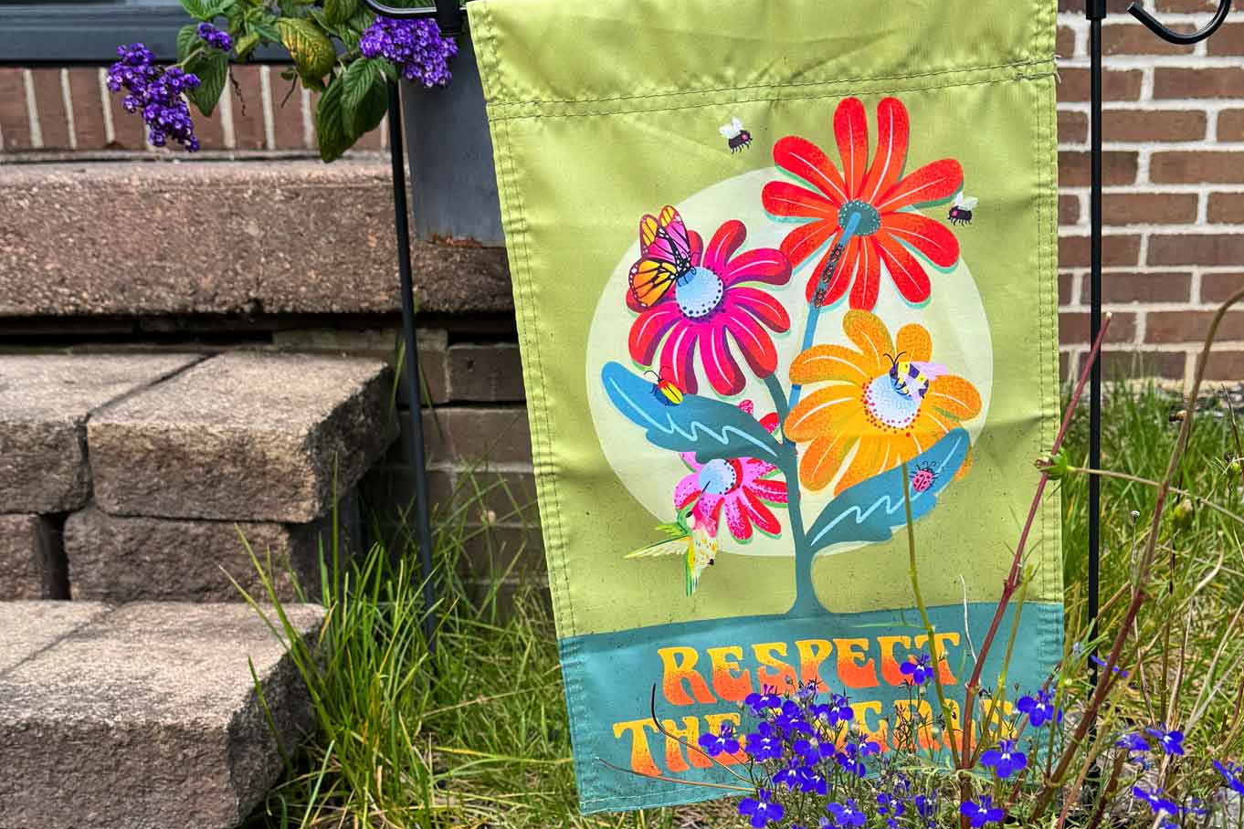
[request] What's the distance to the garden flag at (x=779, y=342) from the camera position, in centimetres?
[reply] 102.1
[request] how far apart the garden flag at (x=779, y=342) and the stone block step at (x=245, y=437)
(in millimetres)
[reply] 413
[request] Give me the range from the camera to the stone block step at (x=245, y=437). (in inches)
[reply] 48.0
